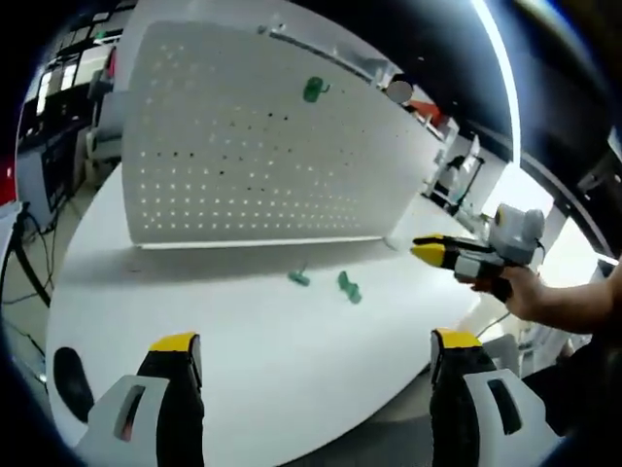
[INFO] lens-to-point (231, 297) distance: 12.0 inches
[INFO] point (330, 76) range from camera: 9.9 inches
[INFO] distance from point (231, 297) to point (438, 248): 12.2 inches
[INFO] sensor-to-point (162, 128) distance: 7.7 inches
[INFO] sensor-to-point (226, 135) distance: 10.0 inches
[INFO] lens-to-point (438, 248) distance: 9.1 inches
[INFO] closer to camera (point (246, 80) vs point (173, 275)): Point (246, 80)
